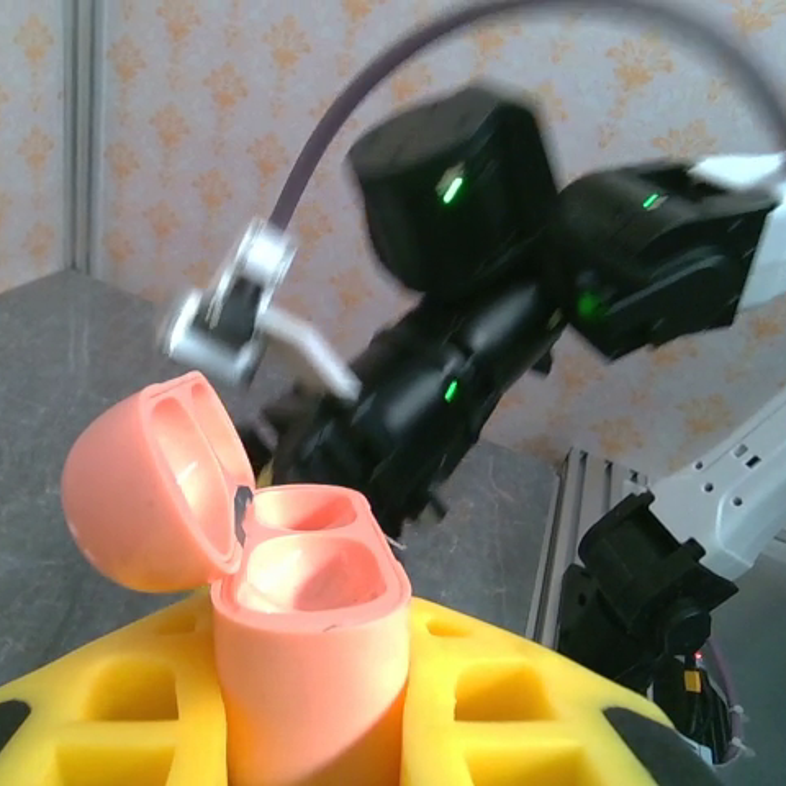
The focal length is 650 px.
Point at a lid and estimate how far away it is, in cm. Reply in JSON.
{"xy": [158, 478], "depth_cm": 5.8}
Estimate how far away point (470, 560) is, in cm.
58.1
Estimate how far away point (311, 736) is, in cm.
6.1
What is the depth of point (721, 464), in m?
0.408
